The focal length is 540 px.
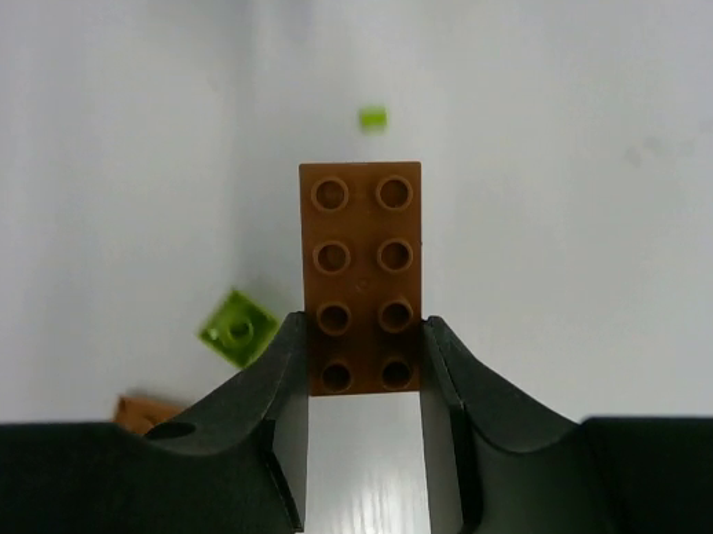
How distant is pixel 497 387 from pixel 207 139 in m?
0.266

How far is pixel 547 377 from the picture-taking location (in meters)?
0.301

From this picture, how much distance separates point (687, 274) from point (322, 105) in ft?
0.790

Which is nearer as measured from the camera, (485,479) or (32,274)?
(485,479)

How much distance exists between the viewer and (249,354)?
28.0 centimetres

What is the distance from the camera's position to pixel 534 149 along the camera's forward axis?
32.4 cm

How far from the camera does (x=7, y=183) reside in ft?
1.010

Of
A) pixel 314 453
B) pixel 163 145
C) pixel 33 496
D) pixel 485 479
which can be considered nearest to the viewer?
pixel 33 496

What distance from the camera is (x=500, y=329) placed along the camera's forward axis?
305mm

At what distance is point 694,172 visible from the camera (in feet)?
1.068

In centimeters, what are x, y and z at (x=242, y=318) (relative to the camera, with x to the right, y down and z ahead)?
(-5.8, 2.6, 28.0)

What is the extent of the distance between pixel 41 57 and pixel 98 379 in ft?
0.631

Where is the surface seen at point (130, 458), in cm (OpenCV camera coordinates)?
(-1.7, 1.5, 4.2)

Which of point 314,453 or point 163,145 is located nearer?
point 314,453

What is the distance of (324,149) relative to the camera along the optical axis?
318mm

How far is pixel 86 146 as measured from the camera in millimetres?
313

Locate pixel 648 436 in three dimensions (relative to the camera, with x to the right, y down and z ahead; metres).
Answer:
(0.019, 0.011, 0.034)

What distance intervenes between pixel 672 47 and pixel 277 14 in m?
0.256

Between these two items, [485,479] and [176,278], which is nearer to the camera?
[485,479]

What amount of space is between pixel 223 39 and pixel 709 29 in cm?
31.6

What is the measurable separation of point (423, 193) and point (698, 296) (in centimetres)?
17.5

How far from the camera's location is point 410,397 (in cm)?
29.7

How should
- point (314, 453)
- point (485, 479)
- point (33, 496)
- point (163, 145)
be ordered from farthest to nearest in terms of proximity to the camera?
point (163, 145)
point (314, 453)
point (485, 479)
point (33, 496)
